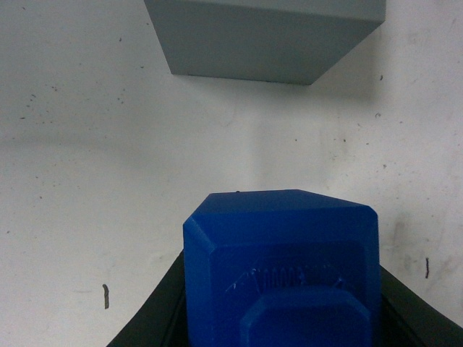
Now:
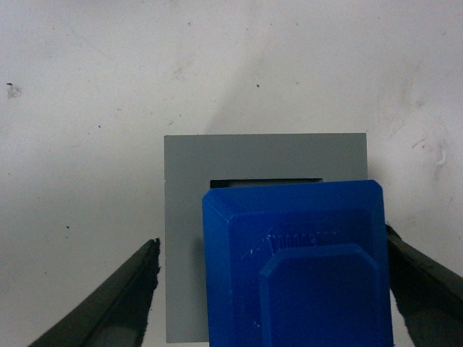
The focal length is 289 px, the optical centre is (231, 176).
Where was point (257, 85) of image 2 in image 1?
out of view
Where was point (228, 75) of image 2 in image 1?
out of view
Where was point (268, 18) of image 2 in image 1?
out of view
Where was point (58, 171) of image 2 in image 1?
out of view
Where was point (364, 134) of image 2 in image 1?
out of view
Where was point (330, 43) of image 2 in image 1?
out of view
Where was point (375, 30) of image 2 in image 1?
out of view
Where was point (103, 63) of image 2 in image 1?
out of view
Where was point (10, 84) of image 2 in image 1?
out of view
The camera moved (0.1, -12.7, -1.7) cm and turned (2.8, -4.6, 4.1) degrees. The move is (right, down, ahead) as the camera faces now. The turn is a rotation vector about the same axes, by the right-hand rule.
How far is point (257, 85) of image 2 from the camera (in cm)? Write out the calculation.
Match in image 1: out of view, so can't triangulate
Depth ≈ 21.0 cm
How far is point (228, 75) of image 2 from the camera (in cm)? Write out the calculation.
Match in image 1: out of view, so can't triangulate
Depth ≈ 21.0 cm
